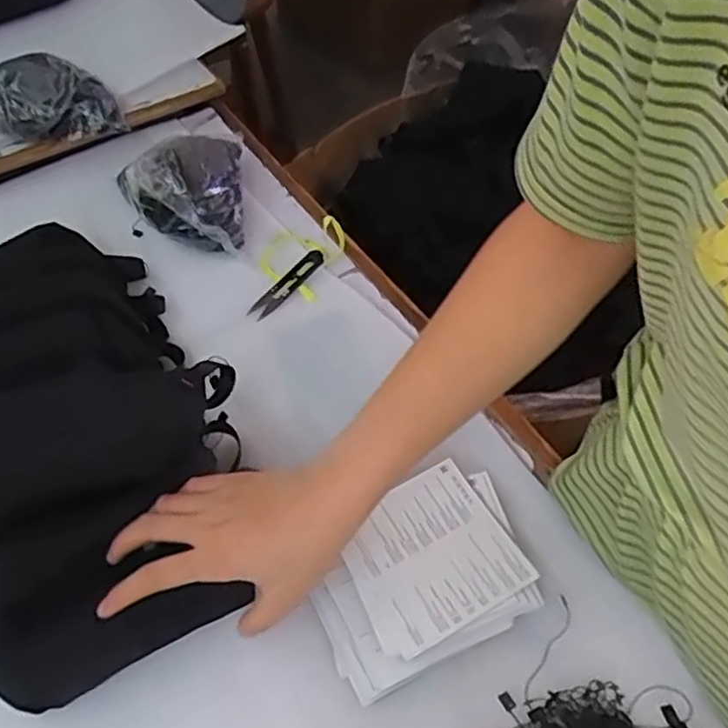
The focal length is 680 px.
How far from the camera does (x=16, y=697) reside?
1.382 ft

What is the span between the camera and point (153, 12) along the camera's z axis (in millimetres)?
1056

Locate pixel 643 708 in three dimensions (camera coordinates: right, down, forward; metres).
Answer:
(0.172, 0.215, 0.457)

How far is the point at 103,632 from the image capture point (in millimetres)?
432

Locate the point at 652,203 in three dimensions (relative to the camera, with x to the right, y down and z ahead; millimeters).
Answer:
(125, -71, 310)

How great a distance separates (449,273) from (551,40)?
47.8 centimetres

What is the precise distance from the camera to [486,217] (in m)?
1.194

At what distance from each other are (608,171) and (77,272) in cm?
42.4

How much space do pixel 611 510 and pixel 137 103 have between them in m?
0.660

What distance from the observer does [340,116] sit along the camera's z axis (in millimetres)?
2216

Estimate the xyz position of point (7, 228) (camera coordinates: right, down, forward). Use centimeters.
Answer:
(-40.5, -15.4, 73.2)

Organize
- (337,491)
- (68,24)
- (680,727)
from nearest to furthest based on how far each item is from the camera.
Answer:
1. (337,491)
2. (680,727)
3. (68,24)

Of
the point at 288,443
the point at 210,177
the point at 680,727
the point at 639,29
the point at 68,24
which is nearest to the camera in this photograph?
the point at 639,29

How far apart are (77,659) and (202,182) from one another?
437mm

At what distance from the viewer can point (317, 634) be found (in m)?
0.480

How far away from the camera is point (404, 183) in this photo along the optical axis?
45.17 inches

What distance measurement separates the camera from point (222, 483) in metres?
0.448

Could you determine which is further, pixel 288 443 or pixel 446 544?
pixel 288 443

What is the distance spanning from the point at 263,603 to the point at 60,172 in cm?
57.2

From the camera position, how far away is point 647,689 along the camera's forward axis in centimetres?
46.3

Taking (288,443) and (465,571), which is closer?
(465,571)

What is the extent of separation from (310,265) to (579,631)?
0.389 metres

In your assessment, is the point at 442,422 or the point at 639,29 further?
the point at 442,422
